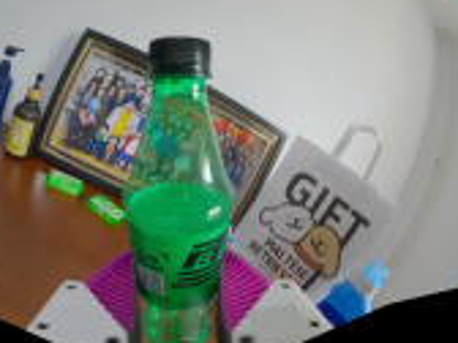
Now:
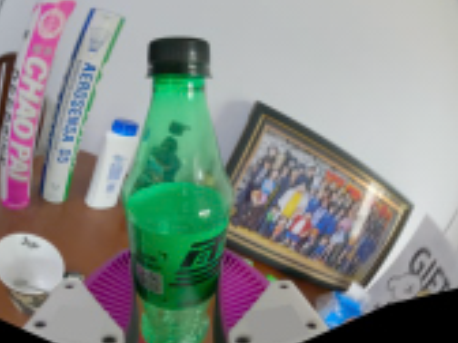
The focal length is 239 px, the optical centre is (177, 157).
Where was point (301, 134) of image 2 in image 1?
[127, 54]
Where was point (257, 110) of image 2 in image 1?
[86, 35]
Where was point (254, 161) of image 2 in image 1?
[83, 83]
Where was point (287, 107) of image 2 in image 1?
[122, 35]
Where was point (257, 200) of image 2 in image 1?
[85, 118]
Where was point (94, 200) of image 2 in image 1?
out of view
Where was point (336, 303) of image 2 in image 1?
hidden
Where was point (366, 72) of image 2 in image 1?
[215, 2]
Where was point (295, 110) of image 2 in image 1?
[130, 37]
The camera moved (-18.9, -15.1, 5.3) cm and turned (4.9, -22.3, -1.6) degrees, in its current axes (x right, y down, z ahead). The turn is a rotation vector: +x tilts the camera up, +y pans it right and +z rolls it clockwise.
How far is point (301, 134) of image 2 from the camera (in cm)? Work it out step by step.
In image 1: (127, 54)
Lens distortion: too large to triangulate
Estimated depth ≈ 50.6 cm
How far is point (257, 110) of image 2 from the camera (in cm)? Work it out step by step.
In image 1: (86, 35)
Lens distortion: too large to triangulate
Estimated depth ≈ 51.9 cm
